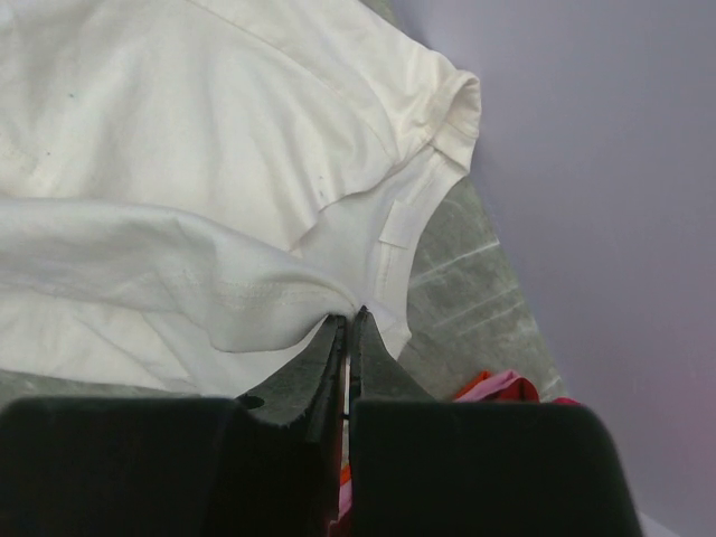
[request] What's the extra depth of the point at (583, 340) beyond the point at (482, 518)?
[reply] The range offset of the point at (583, 340) beyond the point at (482, 518) is 33.6 cm.
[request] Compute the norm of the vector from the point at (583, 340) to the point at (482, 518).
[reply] Going straight from the point at (583, 340) to the point at (482, 518) covers 38.0 cm.
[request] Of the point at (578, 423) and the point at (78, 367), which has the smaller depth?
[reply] Between the point at (78, 367) and the point at (578, 423), the nearer to the camera turns out to be the point at (578, 423).
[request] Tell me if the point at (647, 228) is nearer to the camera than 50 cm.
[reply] yes
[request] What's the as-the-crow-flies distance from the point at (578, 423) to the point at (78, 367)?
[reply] Straight-line distance, the point at (578, 423) to the point at (78, 367): 26.6 cm.
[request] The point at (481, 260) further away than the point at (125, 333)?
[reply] yes
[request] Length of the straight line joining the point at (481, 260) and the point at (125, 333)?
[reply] The point at (481, 260) and the point at (125, 333) sit about 25.9 cm from each other.
